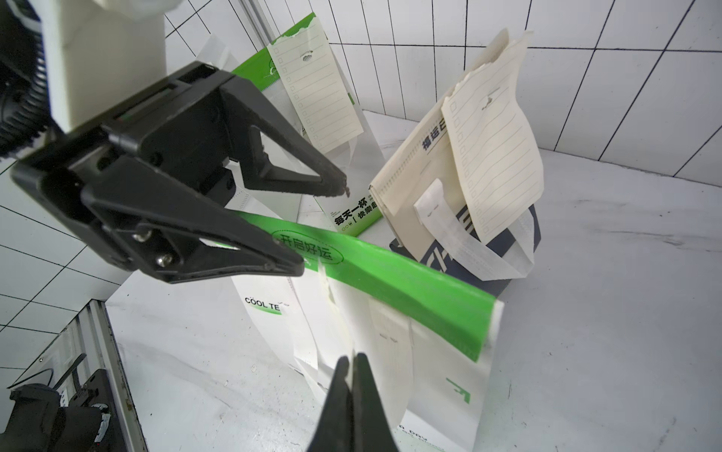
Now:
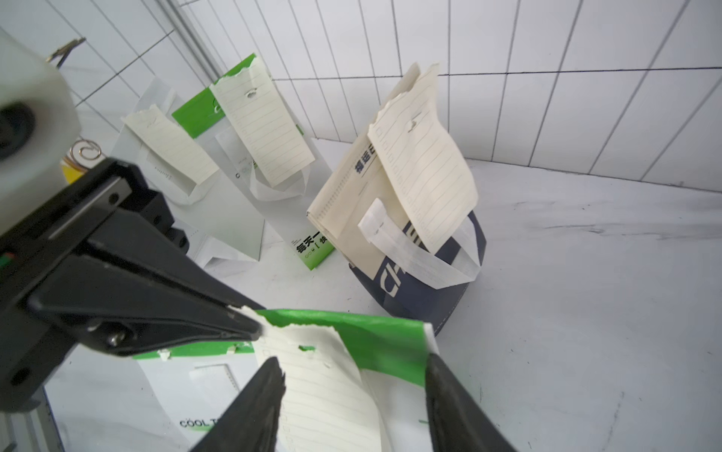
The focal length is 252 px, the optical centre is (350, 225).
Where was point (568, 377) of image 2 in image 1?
[611, 392]
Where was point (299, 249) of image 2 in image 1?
[337, 221]
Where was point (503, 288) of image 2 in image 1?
[549, 289]
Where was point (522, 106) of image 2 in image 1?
[606, 90]
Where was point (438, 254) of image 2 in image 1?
[489, 245]
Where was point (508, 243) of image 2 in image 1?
[562, 242]
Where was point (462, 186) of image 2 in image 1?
[528, 175]
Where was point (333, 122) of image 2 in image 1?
[381, 94]
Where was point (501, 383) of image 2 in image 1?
[534, 384]
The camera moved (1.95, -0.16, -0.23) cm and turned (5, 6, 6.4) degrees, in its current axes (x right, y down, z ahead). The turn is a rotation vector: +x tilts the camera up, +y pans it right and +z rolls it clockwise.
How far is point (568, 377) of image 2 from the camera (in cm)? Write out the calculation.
Match in image 1: (611, 392)
Lens distortion: small, but non-square pixels can throw off triangulation
Depth ≈ 26.5 cm
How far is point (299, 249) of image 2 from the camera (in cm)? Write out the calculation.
Match in image 1: (337, 221)
Lens distortion: small
With the camera's turn undone = (337, 221) rotated by (-5, -6, -6.4) degrees = (311, 246)
Shift in x = 311 - 299 = 12 px
Pixels from centre = 311 - 350 = -39 px
Depth = (focal length * move right - pixels from centre * move ahead) / shift = (252 * 1.95 - (-39) * (-0.23)) / 12 = (491.4 - 8.97) / 12 = 482.43 / 12 = 40.2 cm
